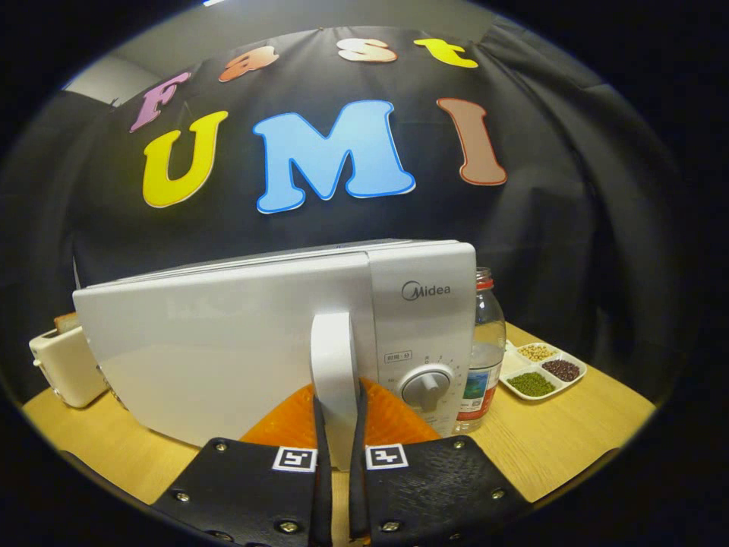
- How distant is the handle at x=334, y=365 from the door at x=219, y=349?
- About 9.3 cm
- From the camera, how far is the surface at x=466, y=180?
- About 49.2 cm
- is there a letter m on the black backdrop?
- yes, a big blue one
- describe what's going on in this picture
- a black and orange gripper is closed around the handle of a white appliance on a wooden table. there are a few other items on either side of it, and a black cloth hangs behind. big colourful letters are stuck on the cloth.
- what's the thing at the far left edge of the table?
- a cream-coloured toaster
